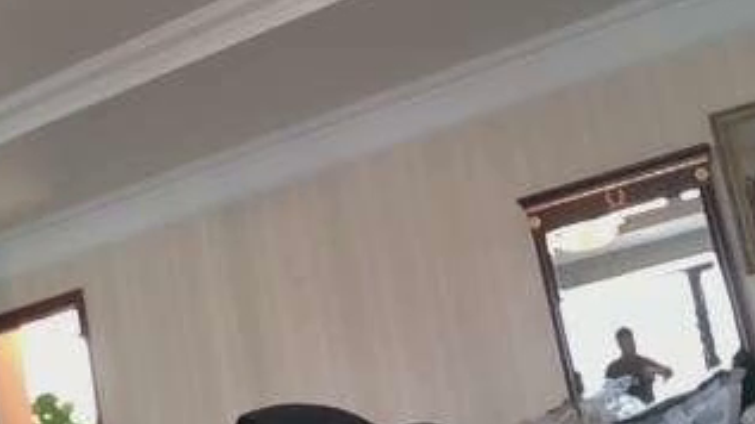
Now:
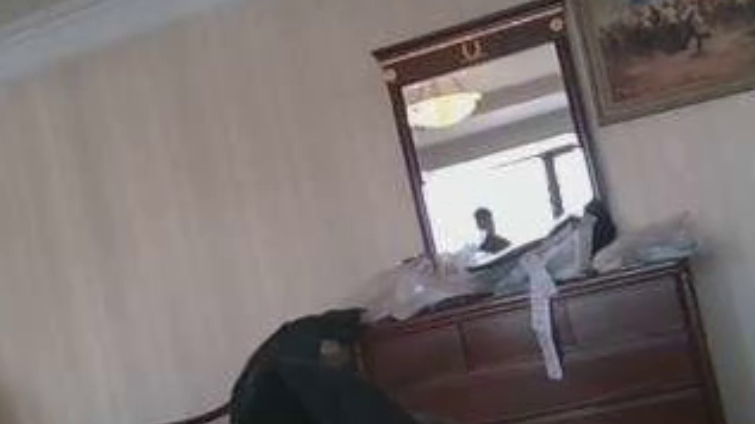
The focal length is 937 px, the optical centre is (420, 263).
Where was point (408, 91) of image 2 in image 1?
[552, 234]
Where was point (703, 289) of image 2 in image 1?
out of view
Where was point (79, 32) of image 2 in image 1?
[242, 176]
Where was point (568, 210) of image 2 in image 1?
[716, 357]
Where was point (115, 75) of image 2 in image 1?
[273, 216]
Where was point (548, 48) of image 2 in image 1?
[694, 194]
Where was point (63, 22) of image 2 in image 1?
[227, 167]
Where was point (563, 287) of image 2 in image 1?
out of view
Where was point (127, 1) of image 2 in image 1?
[286, 147]
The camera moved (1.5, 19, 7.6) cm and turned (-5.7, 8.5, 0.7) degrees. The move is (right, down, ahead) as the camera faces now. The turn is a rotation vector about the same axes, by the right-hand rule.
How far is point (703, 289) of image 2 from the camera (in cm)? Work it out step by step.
In image 1: out of view, so can't triangulate
Depth: about 335.5 cm
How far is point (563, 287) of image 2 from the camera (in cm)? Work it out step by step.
In image 1: out of view, so can't triangulate
Depth: about 300.8 cm
